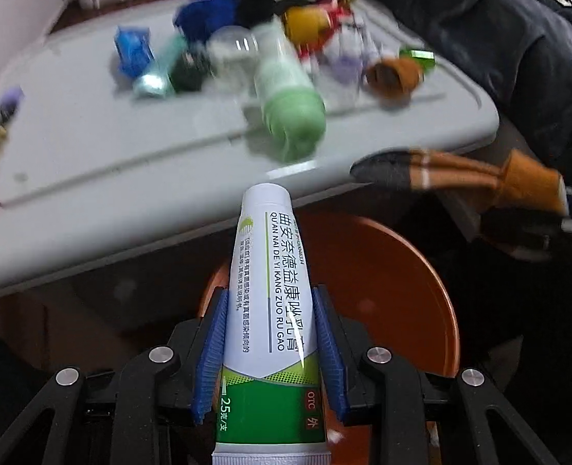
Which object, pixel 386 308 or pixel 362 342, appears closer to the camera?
pixel 362 342

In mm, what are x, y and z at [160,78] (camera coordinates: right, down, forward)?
(-122, -150, 266)

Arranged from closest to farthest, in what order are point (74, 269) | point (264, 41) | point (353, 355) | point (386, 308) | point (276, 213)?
1. point (353, 355)
2. point (276, 213)
3. point (74, 269)
4. point (264, 41)
5. point (386, 308)

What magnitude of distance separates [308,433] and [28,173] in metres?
0.287

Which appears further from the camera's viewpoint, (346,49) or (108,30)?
(108,30)

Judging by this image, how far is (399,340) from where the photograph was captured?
0.332 m

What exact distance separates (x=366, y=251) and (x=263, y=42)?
24.3cm

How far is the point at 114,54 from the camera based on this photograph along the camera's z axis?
31.7 centimetres

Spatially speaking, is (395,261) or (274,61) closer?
(274,61)

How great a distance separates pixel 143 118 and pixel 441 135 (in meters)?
0.288

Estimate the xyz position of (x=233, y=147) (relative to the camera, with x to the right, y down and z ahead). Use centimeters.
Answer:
(-4.1, -6.8, 24.3)

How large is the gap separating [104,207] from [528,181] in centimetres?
25.4

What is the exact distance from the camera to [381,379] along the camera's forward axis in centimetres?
7.2

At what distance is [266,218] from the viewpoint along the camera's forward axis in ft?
0.425

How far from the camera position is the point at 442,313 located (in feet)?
0.895

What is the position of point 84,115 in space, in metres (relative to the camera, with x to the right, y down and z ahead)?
(-0.198, -0.114, 0.250)

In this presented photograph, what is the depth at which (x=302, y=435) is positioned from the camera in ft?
0.257

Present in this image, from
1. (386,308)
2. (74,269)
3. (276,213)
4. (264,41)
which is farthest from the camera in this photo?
(386,308)

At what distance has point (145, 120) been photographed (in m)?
0.252

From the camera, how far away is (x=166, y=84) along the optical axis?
26.6cm

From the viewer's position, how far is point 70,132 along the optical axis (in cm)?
23.7

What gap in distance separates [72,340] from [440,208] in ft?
2.398

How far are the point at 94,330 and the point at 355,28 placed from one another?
0.611 meters
